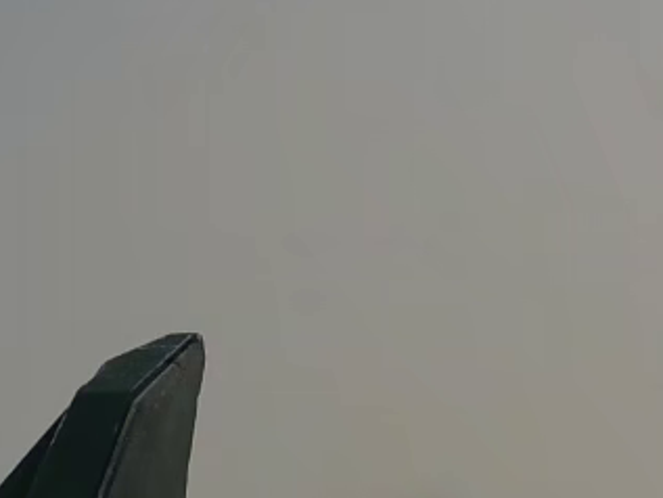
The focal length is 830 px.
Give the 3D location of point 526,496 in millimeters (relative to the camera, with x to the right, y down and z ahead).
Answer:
(44, 56, 180)

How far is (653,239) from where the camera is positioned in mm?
240

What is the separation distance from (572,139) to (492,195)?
42mm

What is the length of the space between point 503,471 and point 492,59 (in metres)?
0.188

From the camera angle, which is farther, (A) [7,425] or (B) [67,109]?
(B) [67,109]

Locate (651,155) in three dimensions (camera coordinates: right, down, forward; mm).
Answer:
(106, -31, 271)

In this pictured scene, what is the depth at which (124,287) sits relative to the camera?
24.2 cm

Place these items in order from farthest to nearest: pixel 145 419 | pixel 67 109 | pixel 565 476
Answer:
pixel 67 109 > pixel 565 476 > pixel 145 419

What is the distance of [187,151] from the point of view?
0.955 feet

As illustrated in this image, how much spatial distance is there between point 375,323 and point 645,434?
0.075 metres

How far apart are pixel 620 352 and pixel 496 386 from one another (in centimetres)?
3.5

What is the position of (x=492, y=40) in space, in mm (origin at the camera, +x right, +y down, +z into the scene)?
(65, -83, 335)

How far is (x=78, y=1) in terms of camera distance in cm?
38.7

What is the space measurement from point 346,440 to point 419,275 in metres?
0.060

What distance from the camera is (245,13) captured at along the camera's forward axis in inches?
14.42

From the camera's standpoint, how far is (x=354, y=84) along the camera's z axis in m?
0.317

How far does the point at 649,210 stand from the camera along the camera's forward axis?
0.250 metres

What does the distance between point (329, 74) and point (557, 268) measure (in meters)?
0.132

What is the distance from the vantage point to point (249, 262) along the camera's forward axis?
24.5cm

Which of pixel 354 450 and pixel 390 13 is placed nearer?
pixel 354 450

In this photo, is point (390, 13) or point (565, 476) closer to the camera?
point (565, 476)

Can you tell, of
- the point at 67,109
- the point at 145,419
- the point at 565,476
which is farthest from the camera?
the point at 67,109

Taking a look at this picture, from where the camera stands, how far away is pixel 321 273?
239mm
